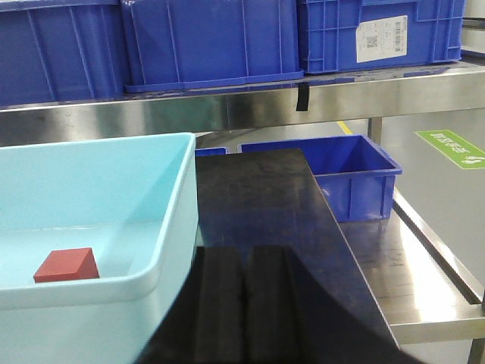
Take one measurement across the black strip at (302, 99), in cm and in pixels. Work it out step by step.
Physical size: about 4.4 cm
Opposite edges: (301, 110), (304, 82)
Size in the image = sqrt((304 - 301)^2 + (110 - 82)^2) = 28 px
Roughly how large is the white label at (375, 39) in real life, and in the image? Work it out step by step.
Physical size: about 10.0 cm
Opposite edges: (355, 43), (407, 35)
Size in the image = sqrt((407 - 355)^2 + (43 - 35)^2) = 53 px
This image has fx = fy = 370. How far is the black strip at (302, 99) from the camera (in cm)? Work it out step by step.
Depth = focal length * physical size / size in the image = 370 * 4.4 / 28 = 58.1 cm
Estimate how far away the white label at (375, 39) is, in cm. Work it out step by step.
Depth = focal length * physical size / size in the image = 370 * 10.0 / 53 = 69.8 cm
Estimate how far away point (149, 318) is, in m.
0.20
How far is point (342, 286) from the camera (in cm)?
31.7
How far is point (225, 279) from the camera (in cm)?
9.4
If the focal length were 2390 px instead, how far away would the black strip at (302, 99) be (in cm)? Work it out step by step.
Depth = focal length * physical size / size in the image = 2390 * 4.4 / 28 = 375.6 cm
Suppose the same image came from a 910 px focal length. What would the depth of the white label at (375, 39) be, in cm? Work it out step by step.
Depth = focal length * physical size / size in the image = 910 * 10.0 / 53 = 171.7 cm
